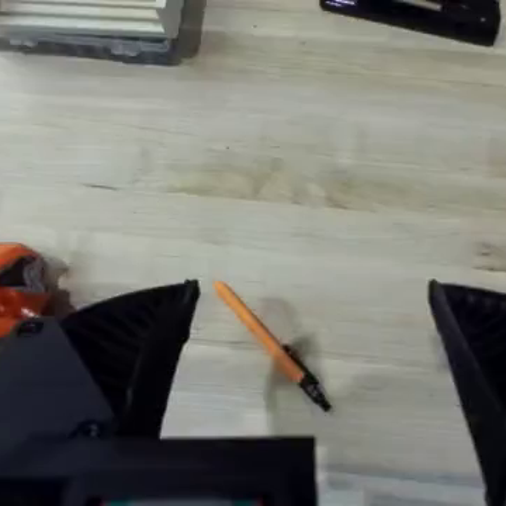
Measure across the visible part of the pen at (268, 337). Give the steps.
Physical size: about 14.2 cm
Opposite edges: (223, 282), (328, 410)
Apparent size = sqrt((328 - 223)^2 + (410 - 282)^2) = 166 px
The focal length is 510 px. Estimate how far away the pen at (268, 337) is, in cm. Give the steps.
Distance = focal length * physical size / apparent size = 510 * 14.2 / 166 = 43.6 cm
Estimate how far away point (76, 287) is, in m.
0.461
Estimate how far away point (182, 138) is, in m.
0.501
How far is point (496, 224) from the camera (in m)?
0.471
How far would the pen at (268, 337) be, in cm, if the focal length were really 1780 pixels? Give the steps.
Distance = focal length * physical size / apparent size = 1780 * 14.2 / 166 = 152.3 cm
